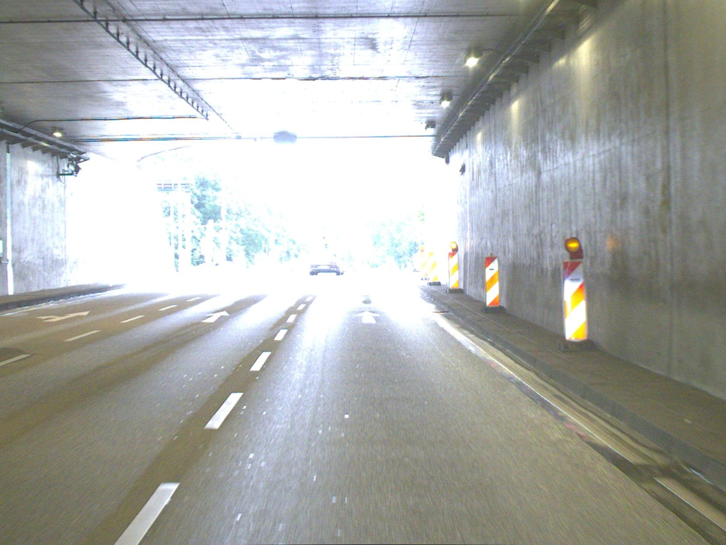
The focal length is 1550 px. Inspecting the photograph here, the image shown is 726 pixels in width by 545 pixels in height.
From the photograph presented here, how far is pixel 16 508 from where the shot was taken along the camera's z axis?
8.89m

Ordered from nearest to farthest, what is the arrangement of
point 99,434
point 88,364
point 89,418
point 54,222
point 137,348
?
1. point 99,434
2. point 89,418
3. point 88,364
4. point 137,348
5. point 54,222

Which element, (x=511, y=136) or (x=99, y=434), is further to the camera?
(x=511, y=136)

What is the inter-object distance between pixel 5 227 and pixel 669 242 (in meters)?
27.2

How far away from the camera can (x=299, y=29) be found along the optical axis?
26.7 m

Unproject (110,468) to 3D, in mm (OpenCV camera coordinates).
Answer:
(-1706, 1308, 10494)

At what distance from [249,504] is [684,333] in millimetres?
7861

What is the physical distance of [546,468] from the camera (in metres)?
10.3

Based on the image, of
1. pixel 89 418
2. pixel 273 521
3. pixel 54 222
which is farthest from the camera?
pixel 54 222

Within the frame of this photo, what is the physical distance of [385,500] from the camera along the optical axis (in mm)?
9057

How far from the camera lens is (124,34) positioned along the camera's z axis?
1064 inches

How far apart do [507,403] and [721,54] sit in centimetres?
367

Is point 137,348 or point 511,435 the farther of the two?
point 137,348

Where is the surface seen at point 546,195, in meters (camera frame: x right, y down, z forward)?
(3.21, -1.34, 27.15)

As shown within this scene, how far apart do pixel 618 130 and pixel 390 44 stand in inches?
403

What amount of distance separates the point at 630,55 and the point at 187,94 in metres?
20.8

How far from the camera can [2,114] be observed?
39097 millimetres

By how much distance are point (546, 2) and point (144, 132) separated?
2766 cm

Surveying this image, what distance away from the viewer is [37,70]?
31.6 meters

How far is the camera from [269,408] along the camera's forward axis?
14.0m

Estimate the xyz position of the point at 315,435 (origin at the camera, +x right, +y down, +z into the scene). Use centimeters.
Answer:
(-37, 125, 1208)

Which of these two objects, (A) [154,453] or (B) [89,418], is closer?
(A) [154,453]

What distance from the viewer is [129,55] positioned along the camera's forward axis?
97.1ft
